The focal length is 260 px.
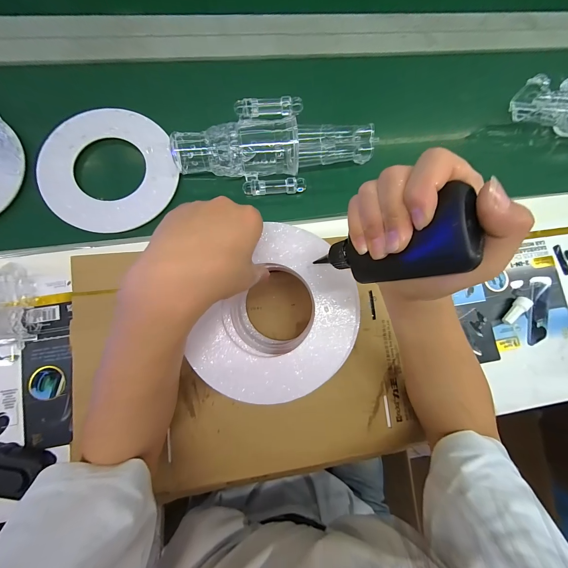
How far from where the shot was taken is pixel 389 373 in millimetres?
386

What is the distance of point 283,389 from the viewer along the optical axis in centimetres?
27.6

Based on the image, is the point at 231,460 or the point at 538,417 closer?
the point at 231,460

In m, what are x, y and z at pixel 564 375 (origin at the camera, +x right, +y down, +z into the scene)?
(0.447, 0.145, 0.413)

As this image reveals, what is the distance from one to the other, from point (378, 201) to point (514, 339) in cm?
41.3

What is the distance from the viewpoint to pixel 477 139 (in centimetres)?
52.0

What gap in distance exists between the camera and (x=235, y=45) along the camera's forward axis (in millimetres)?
451

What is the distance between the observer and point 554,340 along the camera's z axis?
420 mm

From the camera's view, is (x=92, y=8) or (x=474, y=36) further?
(x=92, y=8)

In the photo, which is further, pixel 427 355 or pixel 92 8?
pixel 92 8

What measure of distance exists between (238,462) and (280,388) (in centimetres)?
16.6

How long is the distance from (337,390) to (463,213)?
303 mm

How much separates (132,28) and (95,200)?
29.5 cm

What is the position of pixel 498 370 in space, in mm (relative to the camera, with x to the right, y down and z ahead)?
(352, 142, 426)

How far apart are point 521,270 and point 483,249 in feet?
1.281

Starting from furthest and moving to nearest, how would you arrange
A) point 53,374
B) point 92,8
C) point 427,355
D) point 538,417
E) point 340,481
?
point 92,8 > point 538,417 > point 340,481 > point 53,374 > point 427,355

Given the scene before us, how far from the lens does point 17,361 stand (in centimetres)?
34.0

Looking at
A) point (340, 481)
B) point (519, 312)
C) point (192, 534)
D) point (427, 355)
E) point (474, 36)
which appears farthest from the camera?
point (474, 36)

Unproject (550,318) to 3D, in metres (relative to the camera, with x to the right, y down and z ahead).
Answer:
(0.437, 0.056, 0.426)

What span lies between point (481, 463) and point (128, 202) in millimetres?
543

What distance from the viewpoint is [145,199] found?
0.390 metres

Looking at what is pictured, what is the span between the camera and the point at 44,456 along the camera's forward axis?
333 millimetres

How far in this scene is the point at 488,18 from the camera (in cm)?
52.6
